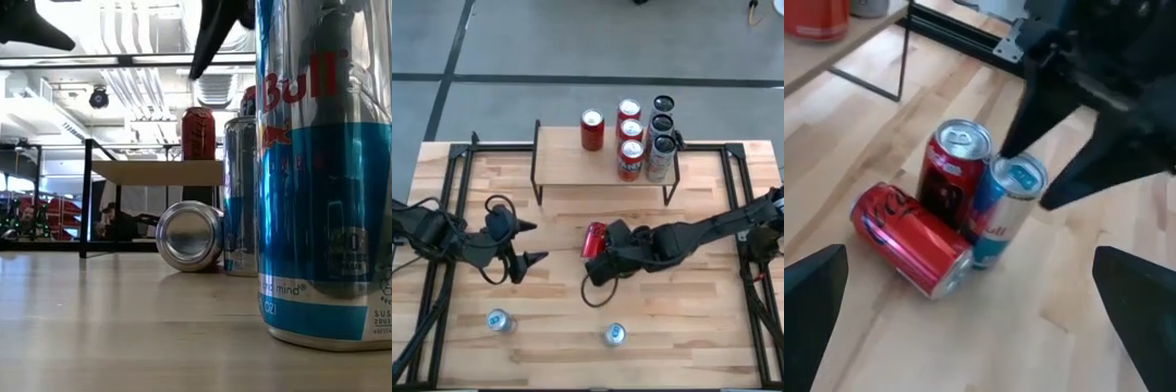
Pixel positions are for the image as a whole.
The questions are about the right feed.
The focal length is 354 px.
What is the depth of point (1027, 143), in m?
0.286
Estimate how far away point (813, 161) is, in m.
0.435
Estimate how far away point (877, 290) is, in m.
0.351
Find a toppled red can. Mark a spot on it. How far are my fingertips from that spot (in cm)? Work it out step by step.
Where the fingertips would meet: at (972, 261), depth ≈ 11.0 cm
Toppled red can: at (913, 240), depth ≈ 32.4 cm
Ahead = object depth - fingertip depth = 32.4 - 11.0 = 21.4 cm
Right of the fingertips ≈ -3.4 cm
Down from the fingertips ≈ 1.8 cm
Straight-line distance = sqrt(ahead^2 + right^2 + down^2) = sqrt(21.4^2 + (-3.4)^2 + 1.8^2) = 21.7 cm
